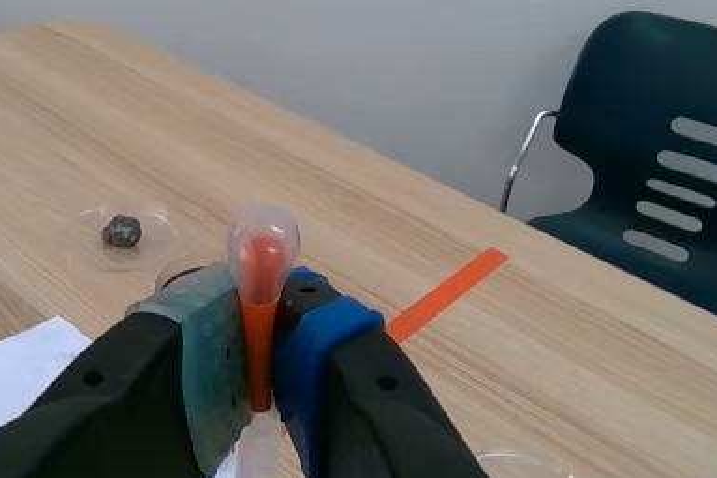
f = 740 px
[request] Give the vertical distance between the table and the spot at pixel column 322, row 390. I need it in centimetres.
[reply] It's 26.7 centimeters up.
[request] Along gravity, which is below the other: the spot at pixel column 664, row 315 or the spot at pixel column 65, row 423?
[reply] The spot at pixel column 664, row 315 is lower.
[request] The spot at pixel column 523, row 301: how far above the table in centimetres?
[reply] Its height is 0.0 centimeters.
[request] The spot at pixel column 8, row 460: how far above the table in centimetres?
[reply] Its height is 28.0 centimeters.
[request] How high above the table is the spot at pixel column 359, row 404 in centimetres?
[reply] It's 27.8 centimeters up.
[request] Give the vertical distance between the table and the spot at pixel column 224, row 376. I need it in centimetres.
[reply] Its height is 26.2 centimeters.
